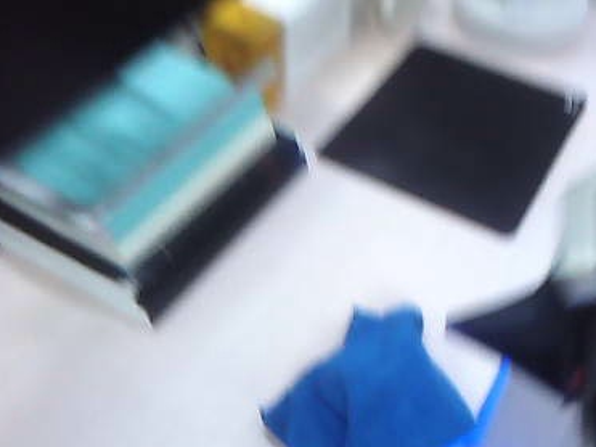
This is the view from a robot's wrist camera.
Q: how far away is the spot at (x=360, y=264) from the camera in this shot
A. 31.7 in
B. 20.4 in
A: A
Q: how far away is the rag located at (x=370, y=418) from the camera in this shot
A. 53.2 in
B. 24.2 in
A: B
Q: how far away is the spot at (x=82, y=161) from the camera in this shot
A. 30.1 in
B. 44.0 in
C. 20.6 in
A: A
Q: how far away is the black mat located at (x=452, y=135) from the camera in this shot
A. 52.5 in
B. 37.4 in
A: B
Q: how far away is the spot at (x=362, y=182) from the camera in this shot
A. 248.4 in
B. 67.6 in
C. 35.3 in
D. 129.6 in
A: C
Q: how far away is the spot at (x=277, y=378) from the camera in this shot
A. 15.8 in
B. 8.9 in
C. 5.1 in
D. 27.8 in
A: D
